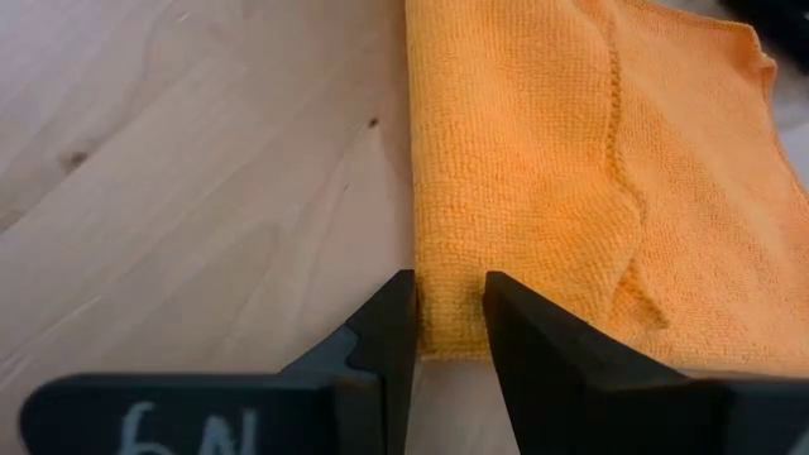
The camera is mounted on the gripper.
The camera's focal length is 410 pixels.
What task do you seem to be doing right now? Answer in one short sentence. I seem to be gripping a piece of fabric by its corner, perhaps to fold or move it.
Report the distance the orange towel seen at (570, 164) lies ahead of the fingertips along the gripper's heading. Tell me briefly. About 54 millimetres along the axis.
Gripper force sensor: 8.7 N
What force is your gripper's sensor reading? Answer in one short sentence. The gripper force sensor reads 8.7 N.
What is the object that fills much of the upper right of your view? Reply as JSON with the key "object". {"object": "cloth"}
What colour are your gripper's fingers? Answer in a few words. Black.
